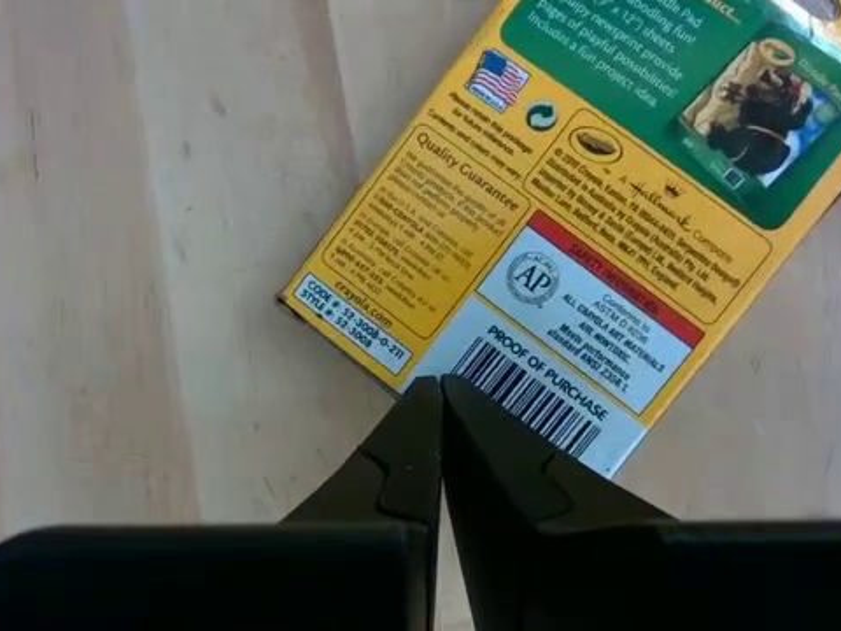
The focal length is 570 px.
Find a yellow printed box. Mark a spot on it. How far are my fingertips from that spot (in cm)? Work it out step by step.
Where the fingertips would meet: pixel (453, 409), depth ≈ 10.9 cm
Yellow printed box: pixel (640, 137), depth ≈ 9.9 cm
Forward = object depth - fingertip depth = 9.9 - 10.9 = -1.0 cm
Right of the fingertips ≈ 3.2 cm
Down from the fingertips ≈ -4.9 cm
Total distance = √(forward² + right² + down²) = √((-1.0)² + 3.2² + (-4.9)²) = 5.9 cm
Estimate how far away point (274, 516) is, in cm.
11.0
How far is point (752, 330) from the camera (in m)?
0.107
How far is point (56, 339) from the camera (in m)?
0.114
